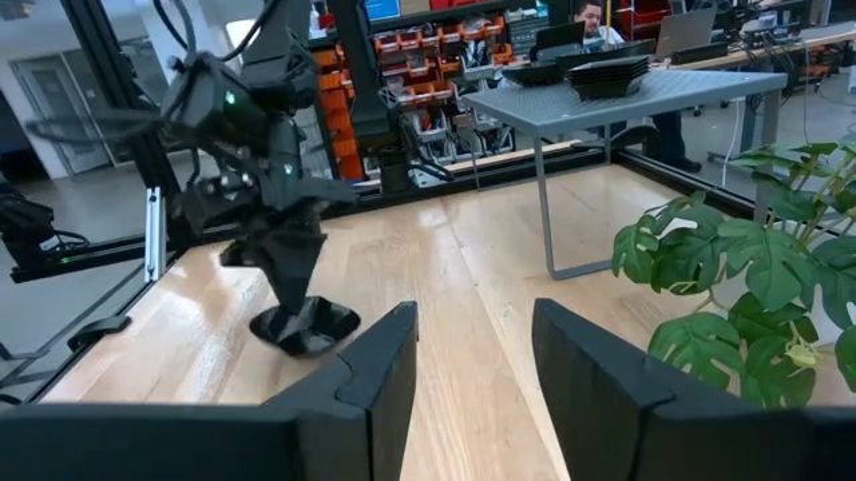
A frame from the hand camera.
Prompt: Operator question: is the small green potted plant on the right of the gripper?
Response: yes

Prompt: What is the forward (approach-axis) distance from the jaw tips to the small green potted plant, in cm?
Response: 11.3

